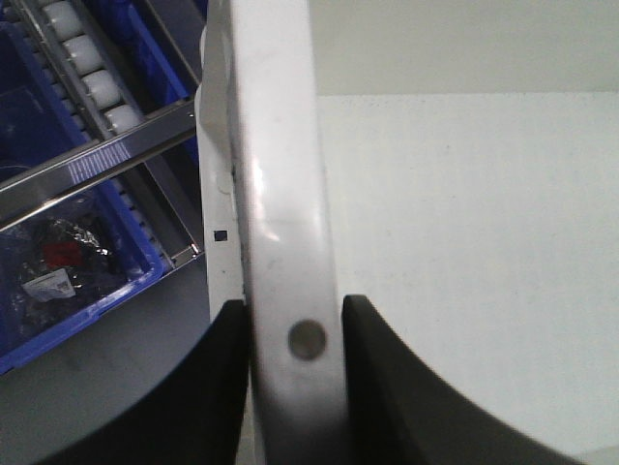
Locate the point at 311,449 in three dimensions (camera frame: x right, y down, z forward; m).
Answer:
(0.002, 0.043, 0.085)

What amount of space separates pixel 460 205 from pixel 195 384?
0.916ft

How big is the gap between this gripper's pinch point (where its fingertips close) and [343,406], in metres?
0.037

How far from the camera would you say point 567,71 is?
0.338m

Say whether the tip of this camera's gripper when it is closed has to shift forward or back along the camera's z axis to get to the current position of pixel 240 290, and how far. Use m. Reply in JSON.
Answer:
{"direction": "forward", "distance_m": 0.171}

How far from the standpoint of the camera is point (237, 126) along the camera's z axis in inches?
3.61

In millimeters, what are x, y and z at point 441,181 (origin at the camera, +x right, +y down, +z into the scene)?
(97, -20, 323)

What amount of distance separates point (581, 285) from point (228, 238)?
255mm

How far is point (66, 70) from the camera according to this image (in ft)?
1.430

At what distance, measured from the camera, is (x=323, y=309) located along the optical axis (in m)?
0.085

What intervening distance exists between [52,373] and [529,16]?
1165 millimetres

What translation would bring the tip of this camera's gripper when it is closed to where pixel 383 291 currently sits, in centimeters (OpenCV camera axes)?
(5.3, 2.1, 18.2)

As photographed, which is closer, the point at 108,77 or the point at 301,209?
the point at 301,209

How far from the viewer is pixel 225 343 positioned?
0.302 ft

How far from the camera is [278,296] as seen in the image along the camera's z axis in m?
0.085

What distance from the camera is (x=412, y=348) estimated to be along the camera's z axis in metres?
0.300

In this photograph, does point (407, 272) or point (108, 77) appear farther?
point (108, 77)

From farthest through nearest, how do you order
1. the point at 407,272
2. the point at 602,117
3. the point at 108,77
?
the point at 108,77 → the point at 602,117 → the point at 407,272

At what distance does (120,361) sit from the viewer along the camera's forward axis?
110.6 centimetres

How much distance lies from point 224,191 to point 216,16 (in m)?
0.138

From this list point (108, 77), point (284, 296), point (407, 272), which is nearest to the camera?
point (284, 296)

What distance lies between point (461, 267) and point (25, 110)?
0.760 metres

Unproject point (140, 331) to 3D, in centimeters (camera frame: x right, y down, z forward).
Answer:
(-37.1, 28.5, 112.5)

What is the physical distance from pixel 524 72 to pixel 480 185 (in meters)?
0.082

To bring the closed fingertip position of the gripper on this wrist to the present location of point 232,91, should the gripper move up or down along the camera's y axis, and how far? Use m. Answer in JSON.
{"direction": "up", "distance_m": 0.054}

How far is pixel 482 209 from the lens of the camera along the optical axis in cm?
33.0

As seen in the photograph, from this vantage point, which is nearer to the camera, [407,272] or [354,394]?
[354,394]
